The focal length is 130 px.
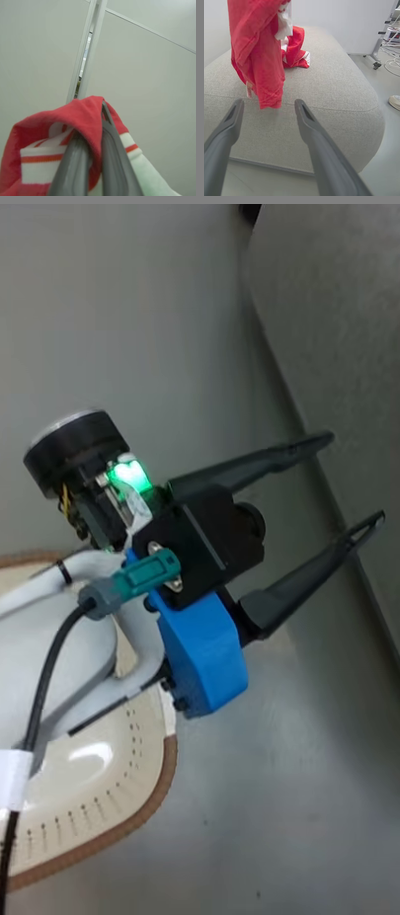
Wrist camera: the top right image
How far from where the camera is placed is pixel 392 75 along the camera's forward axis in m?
1.330

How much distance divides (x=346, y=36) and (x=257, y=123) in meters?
1.374

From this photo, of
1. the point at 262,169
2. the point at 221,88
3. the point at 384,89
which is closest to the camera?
the point at 221,88

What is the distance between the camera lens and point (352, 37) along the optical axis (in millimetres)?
1397

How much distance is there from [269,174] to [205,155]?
1.663 ft

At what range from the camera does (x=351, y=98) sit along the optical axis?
1.083 ft

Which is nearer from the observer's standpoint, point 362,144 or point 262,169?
point 362,144

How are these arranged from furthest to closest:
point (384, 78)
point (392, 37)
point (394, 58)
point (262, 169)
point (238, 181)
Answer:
point (392, 37) → point (394, 58) → point (384, 78) → point (262, 169) → point (238, 181)

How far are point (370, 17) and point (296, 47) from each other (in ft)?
4.235

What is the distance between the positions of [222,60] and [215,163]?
0.459m

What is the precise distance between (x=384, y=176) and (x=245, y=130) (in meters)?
0.546

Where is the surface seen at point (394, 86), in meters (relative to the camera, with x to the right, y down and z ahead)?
(0.697, -0.093, 1.163)

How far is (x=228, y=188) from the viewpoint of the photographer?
0.419 meters

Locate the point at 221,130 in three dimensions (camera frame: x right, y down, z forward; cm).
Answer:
(-4.6, 1.9, 7.0)

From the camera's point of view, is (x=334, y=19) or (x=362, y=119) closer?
(x=362, y=119)

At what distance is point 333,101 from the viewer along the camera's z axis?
1.043 feet

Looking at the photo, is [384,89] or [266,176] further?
[384,89]

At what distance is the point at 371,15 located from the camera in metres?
1.290

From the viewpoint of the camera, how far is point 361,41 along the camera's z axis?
1.441m

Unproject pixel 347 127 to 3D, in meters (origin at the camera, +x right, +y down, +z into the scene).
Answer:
(0.095, 0.064, 0.313)

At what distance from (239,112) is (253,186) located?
483 millimetres

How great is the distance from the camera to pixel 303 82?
0.339 metres

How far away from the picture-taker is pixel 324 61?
1.434 ft
